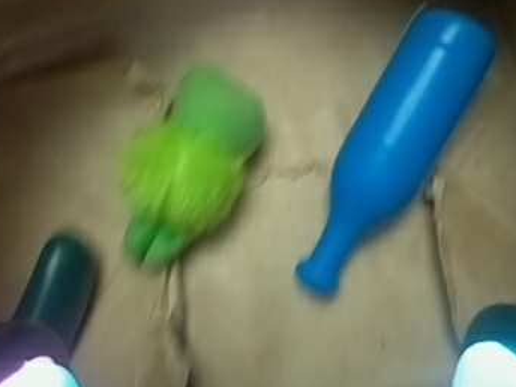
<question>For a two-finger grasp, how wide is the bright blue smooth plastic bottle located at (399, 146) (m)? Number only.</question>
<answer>0.033</answer>
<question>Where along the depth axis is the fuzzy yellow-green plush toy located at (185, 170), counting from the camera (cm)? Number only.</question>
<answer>17.2</answer>
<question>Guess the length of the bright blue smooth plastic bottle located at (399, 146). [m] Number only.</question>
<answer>0.115</answer>
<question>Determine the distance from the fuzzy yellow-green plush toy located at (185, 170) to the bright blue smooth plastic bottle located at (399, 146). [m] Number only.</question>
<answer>0.076</answer>
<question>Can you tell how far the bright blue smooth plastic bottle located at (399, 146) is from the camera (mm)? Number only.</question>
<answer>175</answer>
